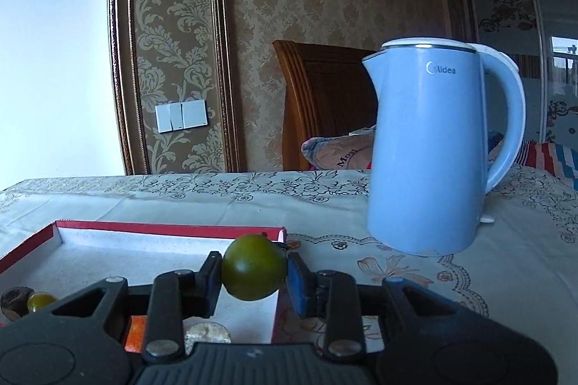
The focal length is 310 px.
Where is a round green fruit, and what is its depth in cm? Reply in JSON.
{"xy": [254, 272], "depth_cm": 12.7}
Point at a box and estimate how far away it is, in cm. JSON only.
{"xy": [163, 227], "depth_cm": 34.6}
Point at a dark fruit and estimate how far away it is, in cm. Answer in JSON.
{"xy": [15, 300], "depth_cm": 22.0}
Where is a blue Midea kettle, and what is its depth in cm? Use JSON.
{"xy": [426, 152], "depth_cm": 28.4}
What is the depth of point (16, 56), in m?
0.720
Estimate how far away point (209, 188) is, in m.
0.561
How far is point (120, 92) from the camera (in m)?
0.873
